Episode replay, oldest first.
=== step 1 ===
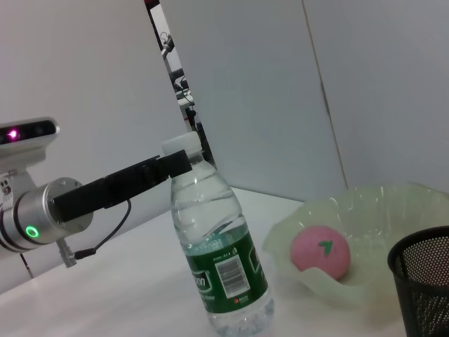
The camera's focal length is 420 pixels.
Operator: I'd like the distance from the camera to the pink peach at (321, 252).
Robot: 0.472 m
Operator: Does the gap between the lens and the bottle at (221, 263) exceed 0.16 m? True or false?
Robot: True
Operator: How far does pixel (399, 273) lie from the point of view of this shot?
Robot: 0.308 m
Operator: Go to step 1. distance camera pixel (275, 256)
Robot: 0.484 m
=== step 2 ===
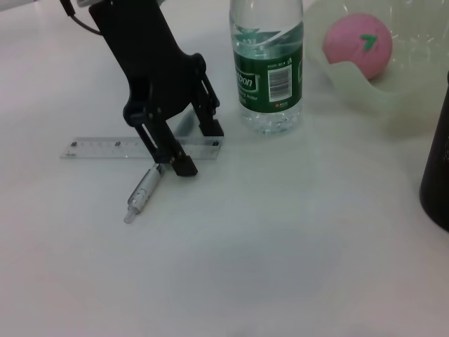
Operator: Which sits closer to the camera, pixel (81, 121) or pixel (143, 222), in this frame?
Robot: Pixel (143, 222)
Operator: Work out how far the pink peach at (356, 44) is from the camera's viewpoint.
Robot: 0.409 m
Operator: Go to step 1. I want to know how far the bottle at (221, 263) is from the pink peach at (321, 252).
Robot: 0.136 m
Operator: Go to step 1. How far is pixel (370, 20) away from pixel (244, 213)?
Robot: 0.406 m
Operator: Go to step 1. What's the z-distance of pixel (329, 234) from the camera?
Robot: 0.486 m
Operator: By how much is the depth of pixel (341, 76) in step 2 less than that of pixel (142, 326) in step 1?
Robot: 0.146 m
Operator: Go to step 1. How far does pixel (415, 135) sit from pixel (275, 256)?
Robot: 0.219 m
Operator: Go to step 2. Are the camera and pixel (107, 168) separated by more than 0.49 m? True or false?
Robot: False
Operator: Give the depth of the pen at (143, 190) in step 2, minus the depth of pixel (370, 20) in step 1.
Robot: -0.133 m
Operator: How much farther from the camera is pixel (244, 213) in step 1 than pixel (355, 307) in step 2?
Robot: 0.507 m
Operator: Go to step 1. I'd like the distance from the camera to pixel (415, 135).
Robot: 0.504 m
